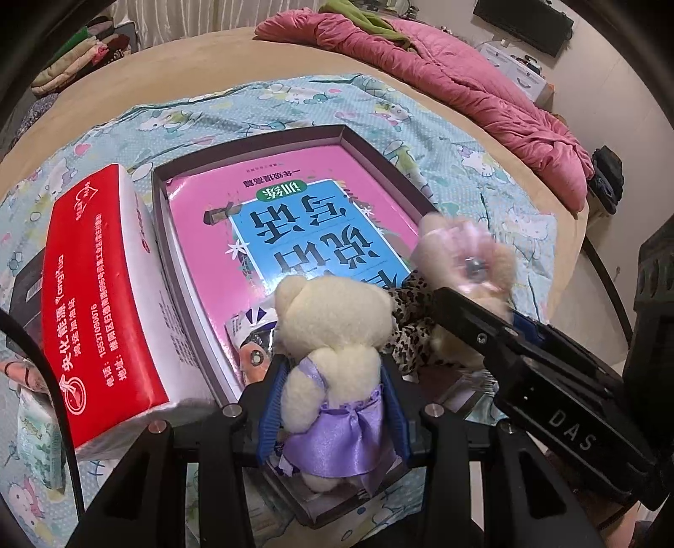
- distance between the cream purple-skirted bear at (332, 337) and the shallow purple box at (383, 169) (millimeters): 221
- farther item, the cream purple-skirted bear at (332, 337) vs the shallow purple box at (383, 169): shallow purple box
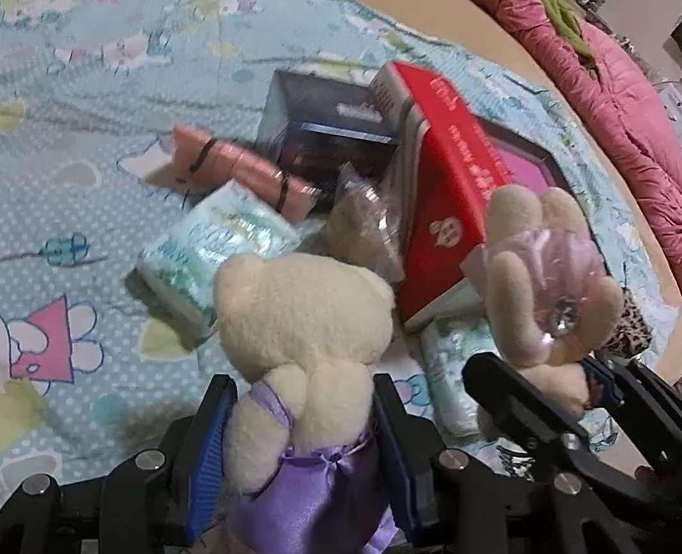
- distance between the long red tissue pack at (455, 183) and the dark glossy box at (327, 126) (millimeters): 82
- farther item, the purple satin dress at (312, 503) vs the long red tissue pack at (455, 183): long red tissue pack
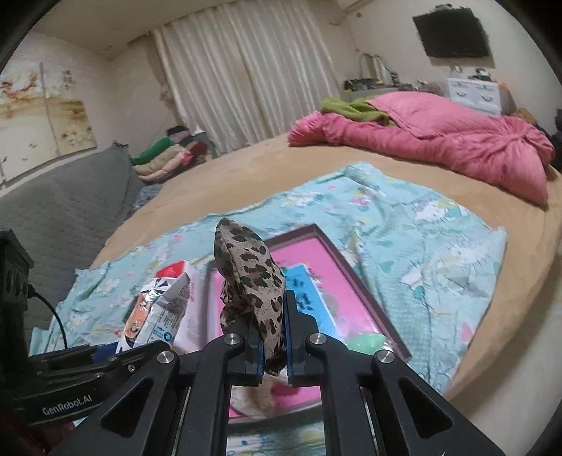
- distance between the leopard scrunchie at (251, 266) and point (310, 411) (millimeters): 189
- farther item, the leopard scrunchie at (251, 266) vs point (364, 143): point (364, 143)
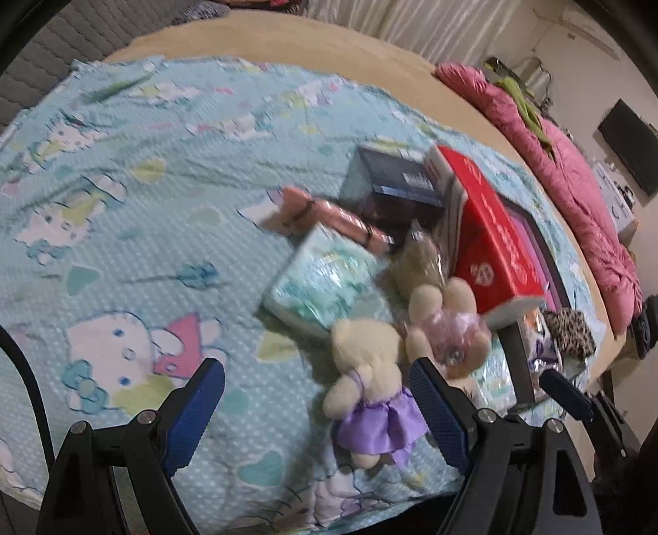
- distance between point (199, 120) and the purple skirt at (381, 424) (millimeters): 361
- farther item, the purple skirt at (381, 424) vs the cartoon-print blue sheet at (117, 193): cartoon-print blue sheet
